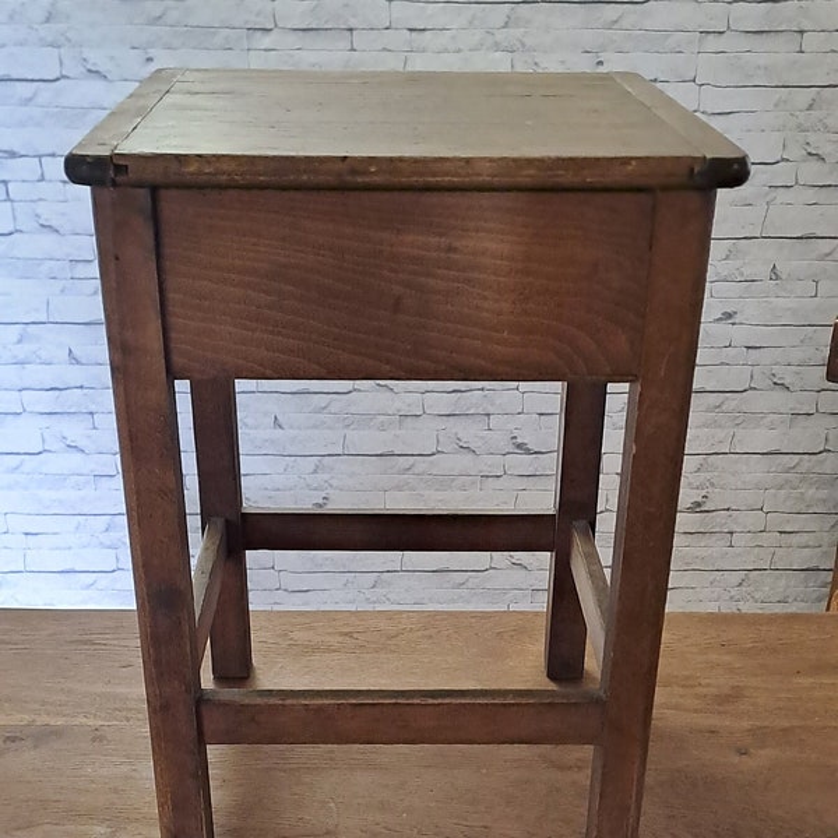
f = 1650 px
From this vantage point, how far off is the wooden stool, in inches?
36.2 inches
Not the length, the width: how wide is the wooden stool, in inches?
14.8 inches
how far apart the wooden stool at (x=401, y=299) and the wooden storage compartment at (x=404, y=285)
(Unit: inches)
0.3 inches
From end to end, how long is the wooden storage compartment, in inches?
10.5 inches
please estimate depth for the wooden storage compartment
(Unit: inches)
36.1 inches
